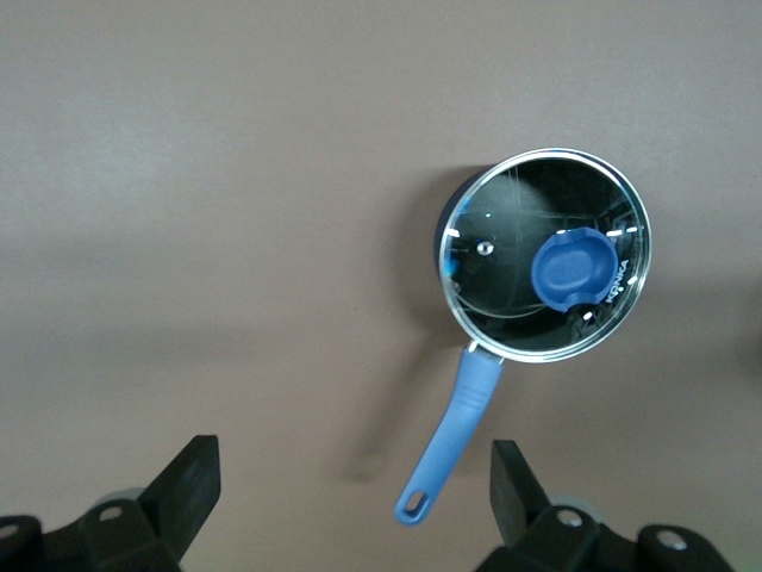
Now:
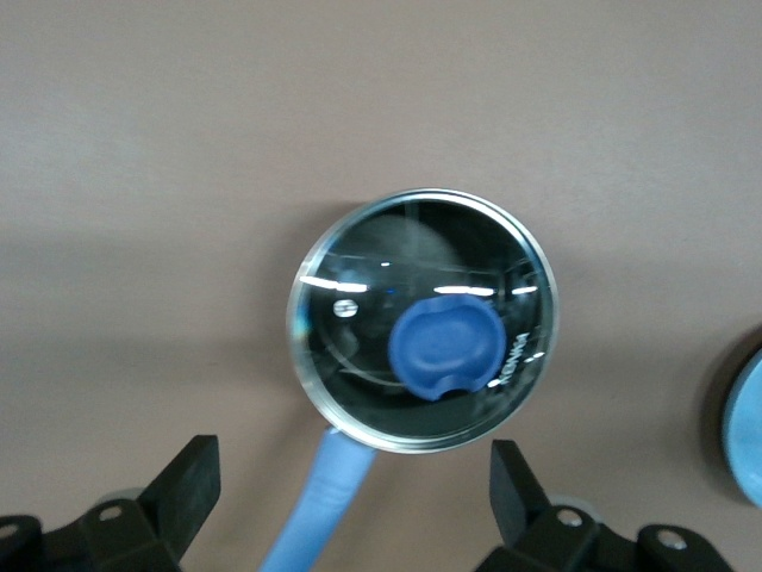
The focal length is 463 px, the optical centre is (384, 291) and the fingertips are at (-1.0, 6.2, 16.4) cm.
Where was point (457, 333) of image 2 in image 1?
[580, 259]
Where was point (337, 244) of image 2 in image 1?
[472, 199]
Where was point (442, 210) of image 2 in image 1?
[549, 166]
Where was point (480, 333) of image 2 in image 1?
[598, 258]
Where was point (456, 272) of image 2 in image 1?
[555, 218]
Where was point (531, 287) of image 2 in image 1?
[620, 229]
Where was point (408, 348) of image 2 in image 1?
[544, 273]
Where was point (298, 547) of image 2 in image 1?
[451, 438]
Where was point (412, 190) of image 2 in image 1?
[525, 150]
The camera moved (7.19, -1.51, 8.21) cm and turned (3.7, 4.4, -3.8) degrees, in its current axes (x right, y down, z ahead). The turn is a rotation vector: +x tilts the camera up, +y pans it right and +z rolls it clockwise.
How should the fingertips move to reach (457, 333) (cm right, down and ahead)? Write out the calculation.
Match in image 1: (580, 259)
Lens distortion: small
Corrected for the turn = (580, 259) rotated by (-3.7, -4.4, 3.8) degrees = (540, 301)
Disparity in x = 540 - 457 = 83 px
Pixels from centre = 540 - 384 = 156 px
Depth = (focal length * move right - pixels from centre * move ahead) / disparity = (463 * 7.19 - 156 * 8.21) / 83 = (3328.97 - 1280.76) / 83 = 2048.21 / 83 = 24.7 cm
Right of the camera = (x - centre x) * depth / focal length = (457 - 384) * 24.7 / 463 = 3.9 cm
Down from the camera = (y - centre y) * depth / focal length = (333 - 291) * 24.7 / 463 = 2.2 cm
Offset = (right, down, depth) - fingertips = (3.9, 2.2, 24.7) - (-1.0, 6.2, 16.4) = (4.9, -4.0, 8.3) cm
Would closing now pinch that exact spot? no
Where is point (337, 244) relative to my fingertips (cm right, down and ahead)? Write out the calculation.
Match in image 1: (472, 199)
Lens distortion: small
Corrected for the turn = (472, 199) rotated by (-3.7, -4.4, 3.8) degrees = (440, 235)
Disparity in x = 440 - 337 = 103 px
Pixels from centre = 440 - 384 = 56 px
Depth = (focal length * move right - pixels from centre * move ahead) / disparity = (463 * 7.19 - 56 * 8.21) / 103 = (3328.97 - 459.76) / 103 = 2869.21 / 103 = 27.9 cm
Right of the camera = (x - centre x) * depth / focal length = (337 - 384) * 27.9 / 463 = -2.8 cm
Down from the camera = (y - centre y) * depth / focal length = (244 - 291) * 27.9 / 463 = -2.8 cm
Offset = (right, down, depth) - fingertips = (-2.8, -2.8, 27.9) - (-1.0, 6.2, 16.4) = (-1.8, -9.0, 11.5) cm
Would closing now pinch that exact spot? no
